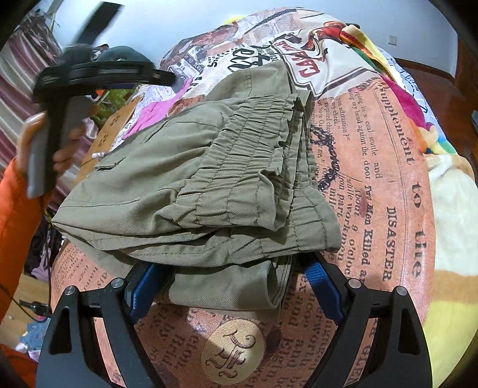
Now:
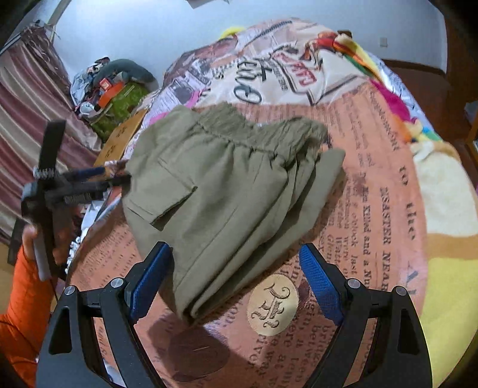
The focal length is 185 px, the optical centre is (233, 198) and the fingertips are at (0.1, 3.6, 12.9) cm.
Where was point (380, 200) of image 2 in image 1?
[386, 224]
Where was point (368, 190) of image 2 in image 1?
[372, 210]
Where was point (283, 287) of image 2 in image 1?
[247, 335]
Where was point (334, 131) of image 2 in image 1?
[337, 131]
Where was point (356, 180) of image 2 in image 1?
[360, 196]
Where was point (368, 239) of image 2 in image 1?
[365, 273]
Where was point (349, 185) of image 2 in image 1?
[351, 202]
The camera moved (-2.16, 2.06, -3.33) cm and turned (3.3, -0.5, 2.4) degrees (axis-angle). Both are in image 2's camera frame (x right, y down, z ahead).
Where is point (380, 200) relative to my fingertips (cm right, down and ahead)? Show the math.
In image 1: (386, 224)
Lens distortion: too large to triangulate
Depth ≈ 14.6 cm
Right of the camera ≈ 15.2 cm
Down from the camera ≈ 0.2 cm
From the fingertips = (right, down, depth) − fingertips = (15.2, 0.2, 14.6) − (0.1, 3.6, 12.9) = (15.1, -3.4, 1.7) cm
Between the fingers? no
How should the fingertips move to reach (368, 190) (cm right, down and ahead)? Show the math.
In image 1: (372, 210)
Lens distortion: too large to triangulate
Depth ≈ 16.0 cm
Right of the camera ≈ 14.5 cm
Down from the camera ≈ -0.8 cm
From the fingertips = (right, down, depth) − fingertips = (14.5, -0.8, 16.0) − (0.1, 3.6, 12.9) = (14.4, -4.4, 3.1) cm
Between the fingers? no
